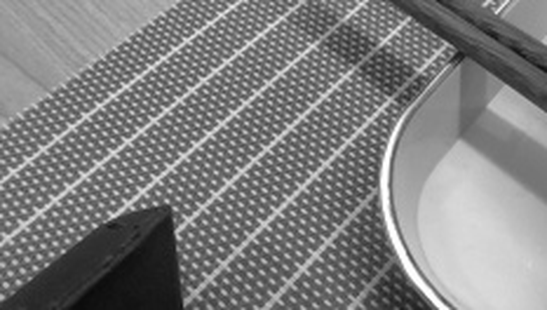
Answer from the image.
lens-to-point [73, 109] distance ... 132 mm
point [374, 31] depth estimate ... 134 mm
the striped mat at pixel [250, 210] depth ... 112 mm
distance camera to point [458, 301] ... 92 mm
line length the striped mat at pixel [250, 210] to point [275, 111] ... 26 mm
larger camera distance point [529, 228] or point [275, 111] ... point [275, 111]
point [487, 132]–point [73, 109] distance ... 97 mm
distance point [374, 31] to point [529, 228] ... 65 mm
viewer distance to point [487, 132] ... 111 mm
